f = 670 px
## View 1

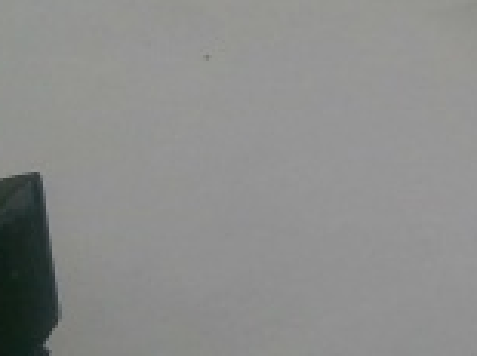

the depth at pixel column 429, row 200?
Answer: 20.0 cm
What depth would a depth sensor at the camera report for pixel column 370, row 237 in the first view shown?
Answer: 18.6 cm
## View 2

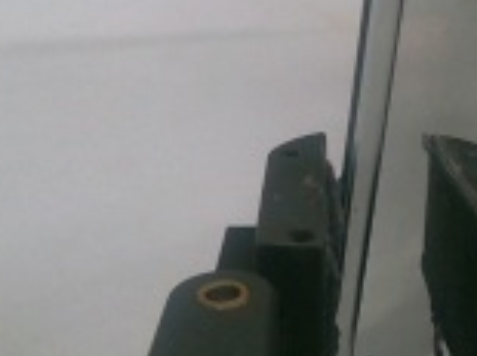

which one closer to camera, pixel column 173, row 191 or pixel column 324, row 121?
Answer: Pixel column 173, row 191
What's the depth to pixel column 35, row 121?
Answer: 20.9 cm
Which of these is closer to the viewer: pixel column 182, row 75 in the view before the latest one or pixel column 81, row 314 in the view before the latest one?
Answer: Pixel column 81, row 314 in the view before the latest one
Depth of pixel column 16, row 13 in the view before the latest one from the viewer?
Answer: 26.8 cm
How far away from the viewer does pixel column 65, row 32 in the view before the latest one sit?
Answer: 26.0 cm
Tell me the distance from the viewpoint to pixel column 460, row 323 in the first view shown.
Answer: 16.4 cm
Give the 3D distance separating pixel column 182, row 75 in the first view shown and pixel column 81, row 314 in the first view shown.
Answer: 11.0 cm
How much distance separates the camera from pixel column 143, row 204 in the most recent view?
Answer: 20.2 cm
